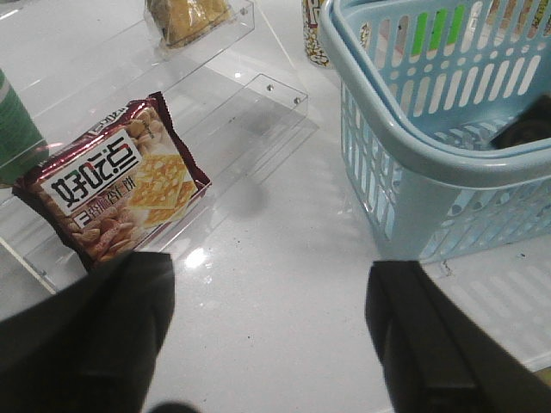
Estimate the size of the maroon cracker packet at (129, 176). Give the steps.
Real size ~ 13.6 cm
Edges: (53, 227), (182, 142)
Size in the image = sqrt((182 - 53)**2 + (227 - 142)**2) = 154 px
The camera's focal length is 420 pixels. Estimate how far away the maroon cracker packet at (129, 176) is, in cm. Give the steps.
Distance = focal length * real size / size in the image = 420 * 13.6 / 154 = 37.1 cm
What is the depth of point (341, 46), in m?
0.320
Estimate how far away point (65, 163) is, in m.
0.337
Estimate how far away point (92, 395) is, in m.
0.072
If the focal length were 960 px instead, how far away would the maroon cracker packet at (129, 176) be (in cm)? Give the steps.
Distance = focal length * real size / size in the image = 960 * 13.6 / 154 = 84.8 cm
